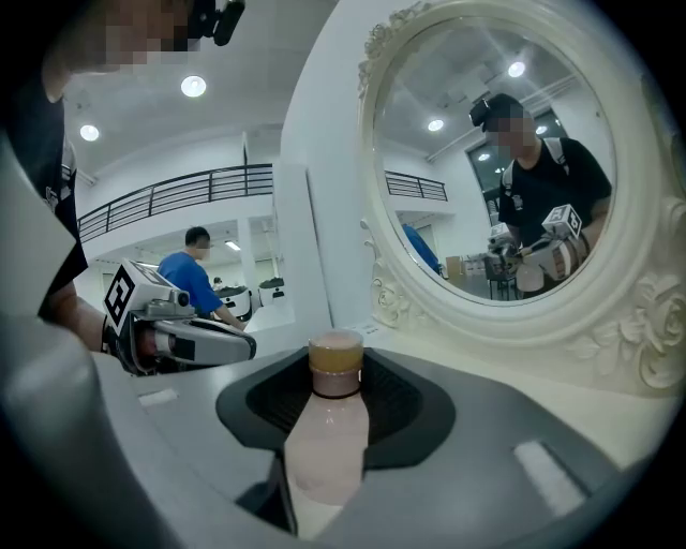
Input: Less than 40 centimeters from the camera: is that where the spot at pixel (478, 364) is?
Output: Yep
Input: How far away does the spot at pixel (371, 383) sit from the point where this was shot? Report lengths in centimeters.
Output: 8.7
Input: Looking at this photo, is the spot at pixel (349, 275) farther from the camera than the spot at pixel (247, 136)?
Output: Nope
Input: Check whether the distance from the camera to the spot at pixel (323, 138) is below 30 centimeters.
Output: Nope
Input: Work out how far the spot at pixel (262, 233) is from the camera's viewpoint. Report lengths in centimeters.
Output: 345.9
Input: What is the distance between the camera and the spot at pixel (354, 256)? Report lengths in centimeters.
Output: 64.1
